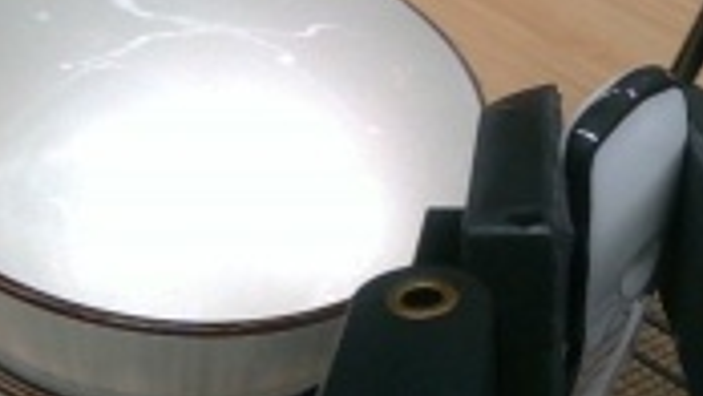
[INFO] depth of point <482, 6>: 39 cm
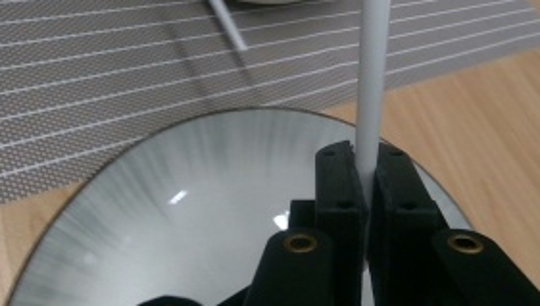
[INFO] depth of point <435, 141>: 25 cm
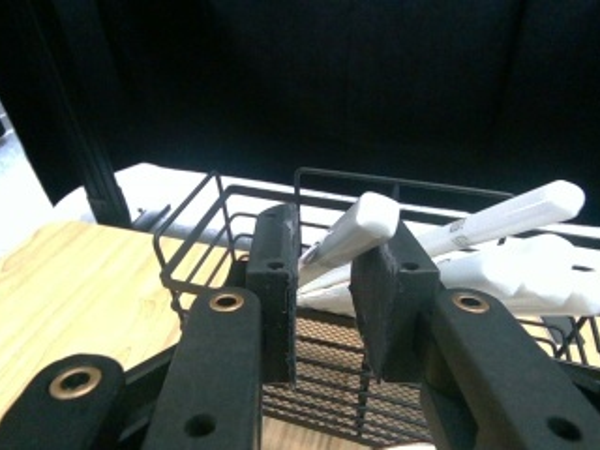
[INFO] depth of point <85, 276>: 37 cm
